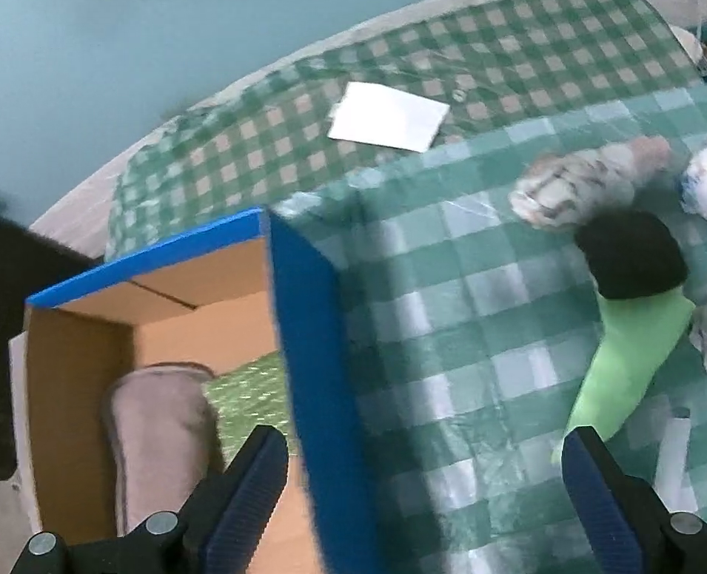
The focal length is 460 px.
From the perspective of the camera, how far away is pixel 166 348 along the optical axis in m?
0.364

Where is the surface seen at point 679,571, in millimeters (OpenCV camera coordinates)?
(54, 49, 51)

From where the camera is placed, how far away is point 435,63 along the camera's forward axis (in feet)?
2.435

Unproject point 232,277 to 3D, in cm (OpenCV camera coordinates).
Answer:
(-8.6, -0.7, 31.4)

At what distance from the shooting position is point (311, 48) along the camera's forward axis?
0.797 metres

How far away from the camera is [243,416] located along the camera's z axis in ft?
1.023

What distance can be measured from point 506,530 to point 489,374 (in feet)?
0.347

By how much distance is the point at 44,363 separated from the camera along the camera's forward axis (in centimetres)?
29.2

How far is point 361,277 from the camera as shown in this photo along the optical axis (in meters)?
0.327

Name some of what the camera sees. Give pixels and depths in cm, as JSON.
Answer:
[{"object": "checked table", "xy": [461, 376], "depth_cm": 28.8}, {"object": "green sparkly cloth", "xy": [247, 389], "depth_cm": 31.5}, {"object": "blue-edged cardboard box", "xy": [307, 376], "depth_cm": 22.6}]

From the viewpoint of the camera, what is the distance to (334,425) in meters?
0.246

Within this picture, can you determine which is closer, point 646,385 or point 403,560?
point 646,385

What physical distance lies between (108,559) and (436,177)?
12.42 inches

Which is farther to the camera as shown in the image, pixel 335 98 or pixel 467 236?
pixel 335 98

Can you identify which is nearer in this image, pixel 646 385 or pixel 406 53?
pixel 646 385

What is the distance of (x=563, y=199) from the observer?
0.826ft

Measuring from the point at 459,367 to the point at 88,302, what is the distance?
0.921 ft

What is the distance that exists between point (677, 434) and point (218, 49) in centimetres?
87.3
